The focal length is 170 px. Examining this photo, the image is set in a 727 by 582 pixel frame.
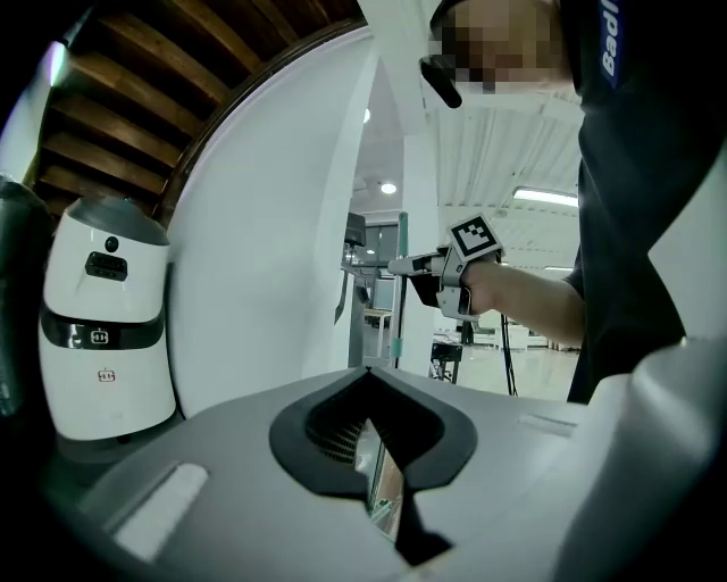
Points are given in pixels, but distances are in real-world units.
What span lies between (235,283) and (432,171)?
1.413 m

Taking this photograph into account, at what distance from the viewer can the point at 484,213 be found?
2.360 meters

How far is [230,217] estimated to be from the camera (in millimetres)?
315

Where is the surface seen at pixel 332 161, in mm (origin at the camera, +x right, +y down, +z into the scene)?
(-68, -251, 304)

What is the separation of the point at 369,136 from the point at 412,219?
129.81 inches

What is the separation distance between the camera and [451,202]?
8.192 feet

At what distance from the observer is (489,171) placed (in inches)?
64.66

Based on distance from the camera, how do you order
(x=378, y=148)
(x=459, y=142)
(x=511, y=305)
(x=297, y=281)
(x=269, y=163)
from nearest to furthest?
(x=511, y=305), (x=297, y=281), (x=269, y=163), (x=459, y=142), (x=378, y=148)

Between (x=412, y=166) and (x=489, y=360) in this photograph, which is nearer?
(x=412, y=166)

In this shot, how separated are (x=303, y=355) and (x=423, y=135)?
181.3cm

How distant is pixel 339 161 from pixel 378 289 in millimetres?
6496

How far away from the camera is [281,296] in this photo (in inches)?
11.37

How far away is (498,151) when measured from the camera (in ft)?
4.361

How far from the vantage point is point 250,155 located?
33.2cm

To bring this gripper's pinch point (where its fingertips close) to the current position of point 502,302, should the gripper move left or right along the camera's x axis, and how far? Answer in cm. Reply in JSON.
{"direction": "right", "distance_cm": 18.1}

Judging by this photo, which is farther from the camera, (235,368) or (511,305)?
(235,368)

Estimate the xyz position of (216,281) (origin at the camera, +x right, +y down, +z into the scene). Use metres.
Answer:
(-0.327, -0.007, 0.306)

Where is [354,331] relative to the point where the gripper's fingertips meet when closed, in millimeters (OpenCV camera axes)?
(-69, 212, 842)

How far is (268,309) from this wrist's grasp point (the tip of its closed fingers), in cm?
26.1

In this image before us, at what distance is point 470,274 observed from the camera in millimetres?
225

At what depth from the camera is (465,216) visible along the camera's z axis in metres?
2.528

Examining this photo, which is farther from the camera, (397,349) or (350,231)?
(350,231)

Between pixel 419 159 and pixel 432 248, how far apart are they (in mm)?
784

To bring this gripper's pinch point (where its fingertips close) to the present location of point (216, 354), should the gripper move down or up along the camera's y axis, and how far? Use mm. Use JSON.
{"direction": "down", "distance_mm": 99}

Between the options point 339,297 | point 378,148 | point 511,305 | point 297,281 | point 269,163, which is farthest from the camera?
point 378,148

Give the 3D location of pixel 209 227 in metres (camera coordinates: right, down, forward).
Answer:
(-0.381, -0.139, 0.322)

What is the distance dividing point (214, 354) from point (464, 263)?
1.679 ft
